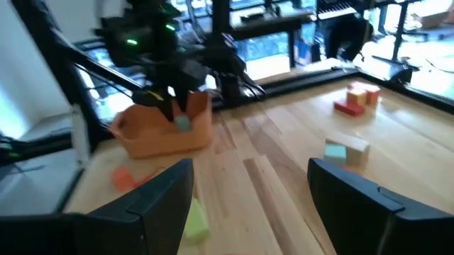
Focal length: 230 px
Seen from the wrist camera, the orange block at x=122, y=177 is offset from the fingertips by 19.9cm to the left.
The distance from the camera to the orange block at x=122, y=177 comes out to 39.5cm.
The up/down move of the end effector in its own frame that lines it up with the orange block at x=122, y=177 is 16.4cm down.
